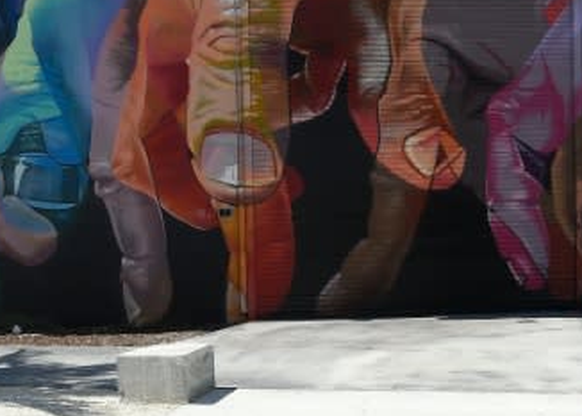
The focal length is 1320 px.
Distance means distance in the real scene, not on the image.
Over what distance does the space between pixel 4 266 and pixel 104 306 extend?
136cm

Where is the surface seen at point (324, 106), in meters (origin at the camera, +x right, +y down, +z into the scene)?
(0.40, -1.24, 16.21)

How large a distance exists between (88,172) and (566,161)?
5.90 metres

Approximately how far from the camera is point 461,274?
16144 millimetres

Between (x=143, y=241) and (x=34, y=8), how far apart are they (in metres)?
3.20

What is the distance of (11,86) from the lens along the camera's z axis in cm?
1655

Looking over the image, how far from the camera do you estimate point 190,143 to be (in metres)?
16.4

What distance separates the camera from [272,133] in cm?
1624

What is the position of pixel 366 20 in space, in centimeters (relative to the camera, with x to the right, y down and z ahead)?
(93, -227, 1623)

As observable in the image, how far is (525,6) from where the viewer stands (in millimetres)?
16307

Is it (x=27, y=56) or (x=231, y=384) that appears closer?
(x=231, y=384)

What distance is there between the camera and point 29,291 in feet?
54.3

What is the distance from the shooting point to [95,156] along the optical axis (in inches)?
646

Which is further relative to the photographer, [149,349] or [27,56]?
[27,56]

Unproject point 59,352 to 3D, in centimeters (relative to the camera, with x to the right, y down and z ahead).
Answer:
(-254, 159, 1448)

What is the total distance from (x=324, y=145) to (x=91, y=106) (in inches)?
114

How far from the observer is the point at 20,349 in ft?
49.1

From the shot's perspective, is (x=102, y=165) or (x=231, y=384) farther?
(x=102, y=165)

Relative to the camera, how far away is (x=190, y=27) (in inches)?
645

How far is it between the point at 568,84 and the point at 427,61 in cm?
176

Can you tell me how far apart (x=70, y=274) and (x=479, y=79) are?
5606 mm
